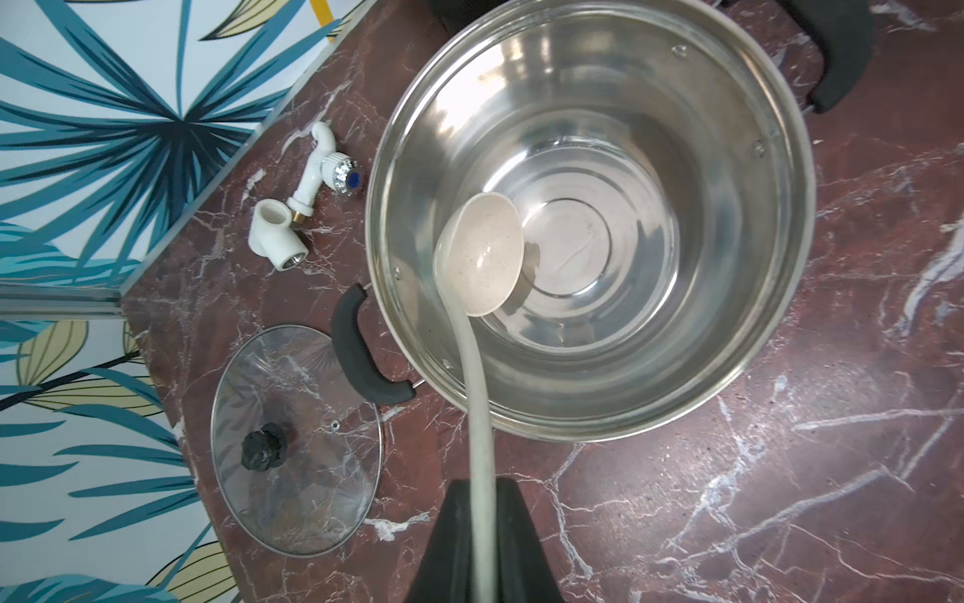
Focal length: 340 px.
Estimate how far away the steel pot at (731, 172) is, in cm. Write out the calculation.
True size ≈ 25.7 cm
Edges: (365, 221), (813, 221)
Size in the image = 813 − 365 = 448 px
Depth = focal length × true size ÷ size in the image = 340 × 25.7 ÷ 448 = 19.5 cm
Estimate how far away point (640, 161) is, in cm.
29.1
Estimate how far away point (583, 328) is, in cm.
30.7
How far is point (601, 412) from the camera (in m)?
0.208
